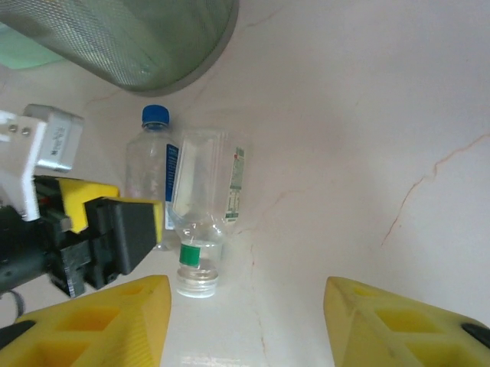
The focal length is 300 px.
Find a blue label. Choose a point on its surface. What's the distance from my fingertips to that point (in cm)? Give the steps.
Where the fingertips would meet: pixel (247, 291), depth ≈ 9.4 cm
Blue label: pixel (172, 151), depth ≈ 31.9 cm
Ahead = object depth - fingertip depth = 31.9 - 9.4 = 22.5 cm
Right of the fingertips ≈ -7.6 cm
Down from the fingertips ≈ -6.8 cm
Straight-line distance = √(ahead² + right² + down²) = √(22.5² + (-7.6)² + (-6.8)²) = 24.7 cm
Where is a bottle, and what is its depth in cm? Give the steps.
Pixel: (211, 160)
Edge pixels: (189, 295), (219, 130)
Size in pixels = √((219 - 189)² + (295 - 130)²) = 168 px
Physical size ≈ 16.4 cm
Distance from the camera = focal length · physical size / size in pixels = 300 · 16.4 / 168 = 29.3 cm
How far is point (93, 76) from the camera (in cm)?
43.7
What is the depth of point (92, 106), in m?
0.425
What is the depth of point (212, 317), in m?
0.307
